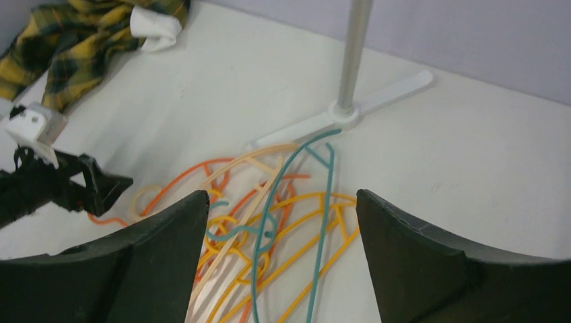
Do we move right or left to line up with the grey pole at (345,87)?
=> Right.
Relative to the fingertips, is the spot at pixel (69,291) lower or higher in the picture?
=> Lower.
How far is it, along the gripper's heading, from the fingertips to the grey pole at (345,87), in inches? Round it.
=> 12 inches.
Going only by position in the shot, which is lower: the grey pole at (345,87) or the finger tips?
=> The finger tips.
